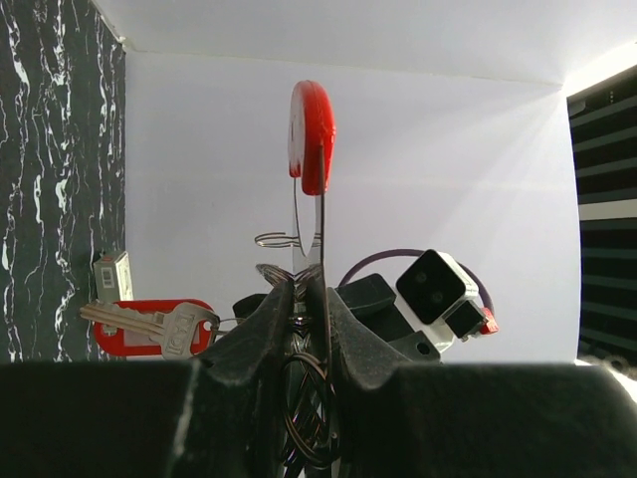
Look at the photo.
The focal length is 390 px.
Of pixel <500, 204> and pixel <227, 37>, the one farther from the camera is pixel <500, 204>.
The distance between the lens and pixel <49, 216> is 442 mm.
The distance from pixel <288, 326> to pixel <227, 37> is 740 mm.
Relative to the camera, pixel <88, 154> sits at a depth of 548 mm.
